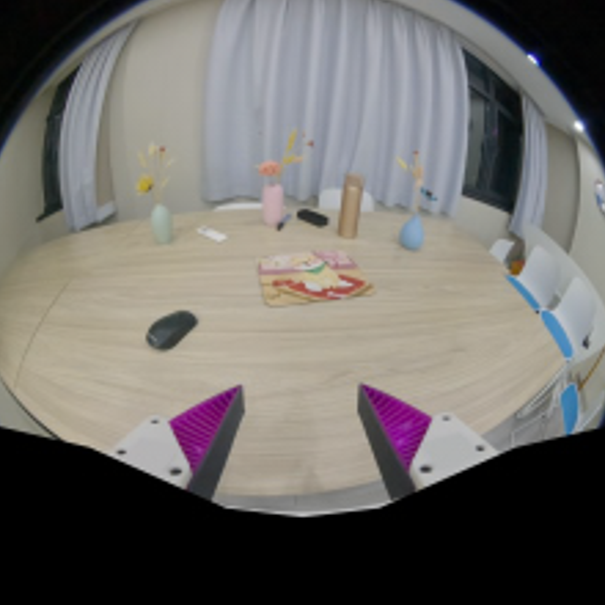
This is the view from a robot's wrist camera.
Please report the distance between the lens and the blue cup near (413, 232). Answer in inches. The depth is 27.3 inches.
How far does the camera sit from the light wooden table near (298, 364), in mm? It's roughly 381 millimeters from the lens.
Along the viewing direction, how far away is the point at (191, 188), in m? 1.199 meters from the camera.
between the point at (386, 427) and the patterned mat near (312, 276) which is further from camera The patterned mat near (312, 276) sits farther back.
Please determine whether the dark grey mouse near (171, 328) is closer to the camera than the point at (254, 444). no
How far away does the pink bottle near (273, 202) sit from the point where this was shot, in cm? Close to 74.7 centimeters.
